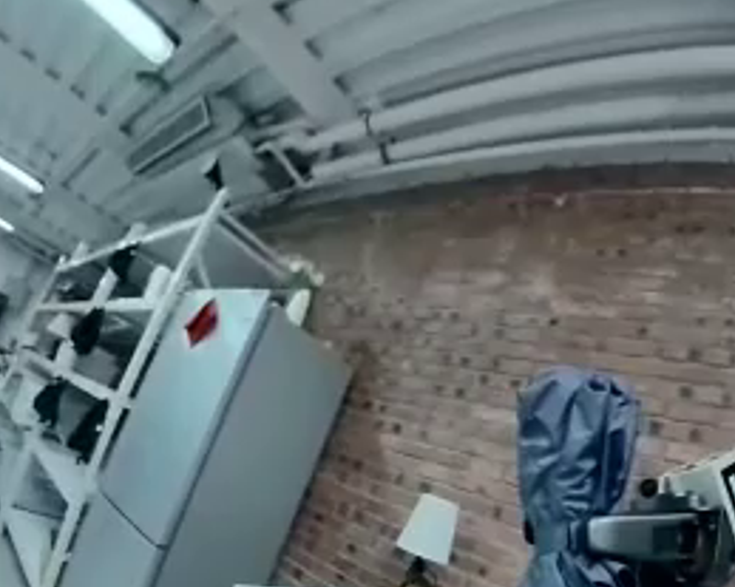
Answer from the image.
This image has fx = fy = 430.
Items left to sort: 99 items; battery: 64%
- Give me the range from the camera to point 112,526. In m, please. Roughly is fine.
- 1.1 metres
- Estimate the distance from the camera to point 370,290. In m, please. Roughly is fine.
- 2.0 metres
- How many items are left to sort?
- There are 99 items left to sort.
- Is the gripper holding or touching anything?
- It seems to be touching or holding some bunched blue fabric.
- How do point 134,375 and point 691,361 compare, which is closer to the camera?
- point 691,361
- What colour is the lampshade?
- White.
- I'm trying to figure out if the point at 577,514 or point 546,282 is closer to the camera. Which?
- the point at 577,514
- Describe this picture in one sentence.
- A tilted indoor view shows a brick wall, a tall grey cabinet or fridge beside a white metal rack, a small lamp, pipes and lights near the ceiling, and some bunched blue fabric next to a mechanical part.
